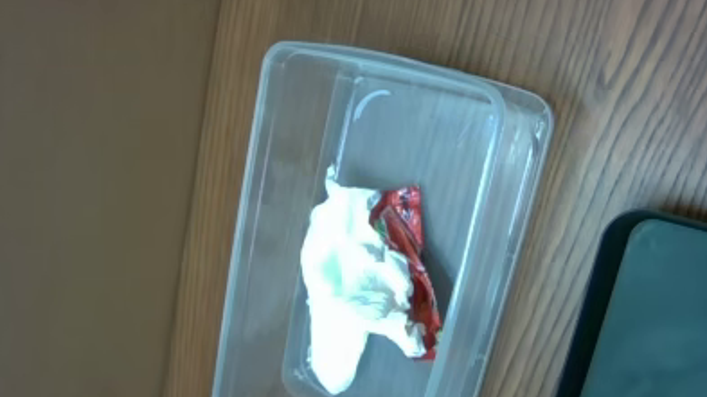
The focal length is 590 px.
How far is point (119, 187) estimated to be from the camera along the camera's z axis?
0.568m

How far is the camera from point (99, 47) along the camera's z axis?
0.516m

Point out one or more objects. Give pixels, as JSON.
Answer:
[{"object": "tub", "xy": [488, 241]}]

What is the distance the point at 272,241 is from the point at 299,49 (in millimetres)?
160

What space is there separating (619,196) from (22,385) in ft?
1.782

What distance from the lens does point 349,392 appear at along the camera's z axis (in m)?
0.522

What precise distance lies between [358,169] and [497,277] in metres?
0.150

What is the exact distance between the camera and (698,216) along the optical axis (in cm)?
36.1

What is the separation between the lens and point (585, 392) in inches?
15.75

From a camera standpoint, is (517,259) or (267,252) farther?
(267,252)

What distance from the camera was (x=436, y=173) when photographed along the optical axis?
462mm

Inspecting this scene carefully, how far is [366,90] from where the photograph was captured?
0.492 m

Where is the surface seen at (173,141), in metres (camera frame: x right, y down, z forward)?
(-0.183, -0.058, 0.603)

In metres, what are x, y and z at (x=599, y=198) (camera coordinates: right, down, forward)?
(0.168, 0.000, 0.394)

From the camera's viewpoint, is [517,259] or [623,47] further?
[517,259]

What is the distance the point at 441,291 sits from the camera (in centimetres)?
46.3

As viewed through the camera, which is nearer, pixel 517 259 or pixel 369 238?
pixel 517 259

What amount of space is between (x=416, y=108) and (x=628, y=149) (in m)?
0.161
